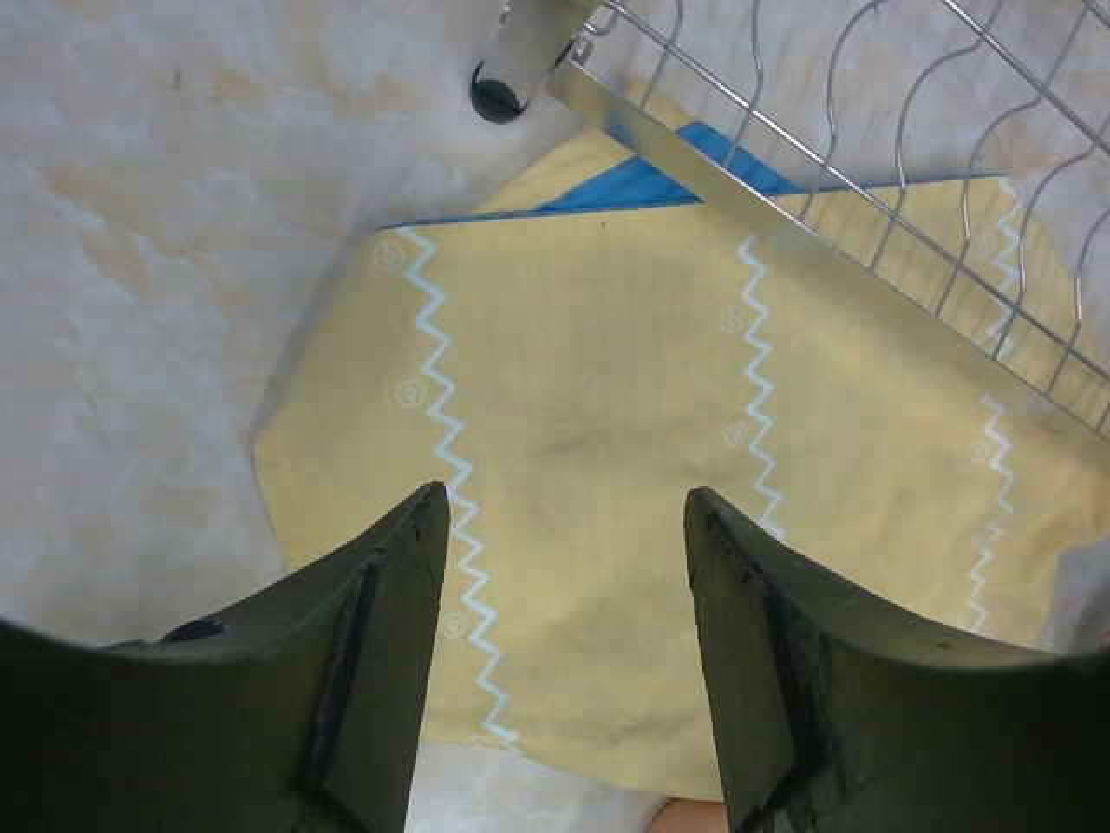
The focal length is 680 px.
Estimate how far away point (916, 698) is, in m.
0.050
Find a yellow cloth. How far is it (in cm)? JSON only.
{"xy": [580, 368], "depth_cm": 27.4}
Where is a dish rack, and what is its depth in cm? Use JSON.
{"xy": [946, 122], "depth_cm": 32.5}
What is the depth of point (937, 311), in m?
0.316
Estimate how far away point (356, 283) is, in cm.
24.5
